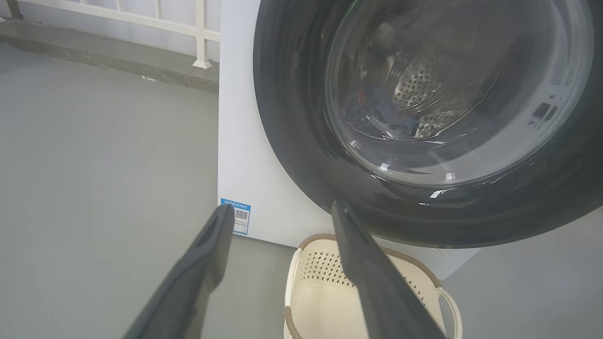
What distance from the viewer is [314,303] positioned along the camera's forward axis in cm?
54.0

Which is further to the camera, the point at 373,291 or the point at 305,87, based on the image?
the point at 305,87

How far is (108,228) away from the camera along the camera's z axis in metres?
0.551

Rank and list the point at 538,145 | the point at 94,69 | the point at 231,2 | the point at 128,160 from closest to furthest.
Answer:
the point at 231,2
the point at 538,145
the point at 128,160
the point at 94,69

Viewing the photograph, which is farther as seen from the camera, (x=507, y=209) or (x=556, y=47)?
(x=507, y=209)

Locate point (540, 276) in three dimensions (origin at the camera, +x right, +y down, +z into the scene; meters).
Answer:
(0.724, 0.323, 0.741)

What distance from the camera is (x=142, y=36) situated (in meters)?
1.208

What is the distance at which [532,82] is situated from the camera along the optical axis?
0.363 meters

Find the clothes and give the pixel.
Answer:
(381, 118)

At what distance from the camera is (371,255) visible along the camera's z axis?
0.075 metres

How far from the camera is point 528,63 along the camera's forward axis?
0.349 metres

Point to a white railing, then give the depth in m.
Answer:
[125, 14], 1.095 m

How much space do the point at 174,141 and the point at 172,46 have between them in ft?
2.147

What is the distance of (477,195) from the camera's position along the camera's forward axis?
415 mm

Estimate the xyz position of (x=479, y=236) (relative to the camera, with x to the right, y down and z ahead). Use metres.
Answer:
(0.300, 0.114, 0.424)

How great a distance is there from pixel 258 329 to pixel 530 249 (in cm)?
92.6

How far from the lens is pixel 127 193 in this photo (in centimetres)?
64.1

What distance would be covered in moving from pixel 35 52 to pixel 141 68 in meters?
0.555

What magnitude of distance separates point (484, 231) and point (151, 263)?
25.24 inches
